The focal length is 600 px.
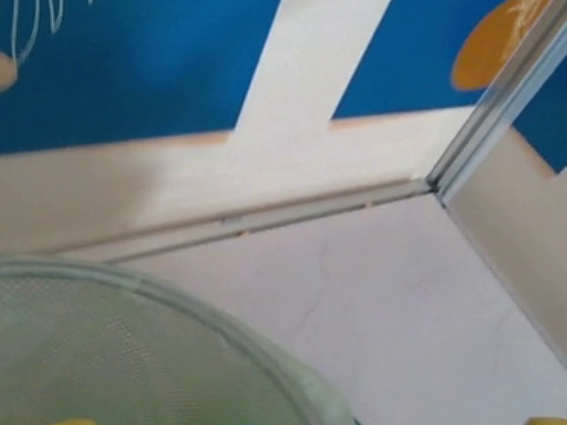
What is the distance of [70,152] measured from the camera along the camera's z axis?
1.752 feet

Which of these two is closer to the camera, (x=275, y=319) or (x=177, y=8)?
(x=177, y=8)

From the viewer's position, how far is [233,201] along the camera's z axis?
0.717 m

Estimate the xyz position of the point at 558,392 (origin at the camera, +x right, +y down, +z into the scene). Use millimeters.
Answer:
(332, 217, 701)

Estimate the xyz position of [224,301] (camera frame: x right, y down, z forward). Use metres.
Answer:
(-0.062, 0.095, 0.634)

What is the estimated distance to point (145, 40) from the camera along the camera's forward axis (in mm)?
480

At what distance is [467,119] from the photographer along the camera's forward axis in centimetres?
83.8

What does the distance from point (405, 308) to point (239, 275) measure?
0.205m

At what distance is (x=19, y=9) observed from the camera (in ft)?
1.349

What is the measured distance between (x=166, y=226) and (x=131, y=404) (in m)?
0.366

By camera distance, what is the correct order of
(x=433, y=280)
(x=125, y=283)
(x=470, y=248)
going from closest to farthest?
(x=125, y=283) → (x=433, y=280) → (x=470, y=248)

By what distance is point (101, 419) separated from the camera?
0.346m

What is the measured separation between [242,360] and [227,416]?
40 mm

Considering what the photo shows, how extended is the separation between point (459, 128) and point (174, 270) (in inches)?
18.15

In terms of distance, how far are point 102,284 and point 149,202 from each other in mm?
370

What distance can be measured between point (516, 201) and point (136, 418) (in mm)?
657

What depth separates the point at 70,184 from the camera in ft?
1.852

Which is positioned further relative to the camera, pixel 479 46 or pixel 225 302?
pixel 479 46

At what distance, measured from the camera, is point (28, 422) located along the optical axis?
0.350m

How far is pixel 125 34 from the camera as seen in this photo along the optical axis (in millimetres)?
466

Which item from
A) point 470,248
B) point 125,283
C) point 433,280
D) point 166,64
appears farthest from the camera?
point 470,248

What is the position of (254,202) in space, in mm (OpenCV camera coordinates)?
(-35, -12, 744)

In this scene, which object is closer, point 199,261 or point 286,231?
point 199,261
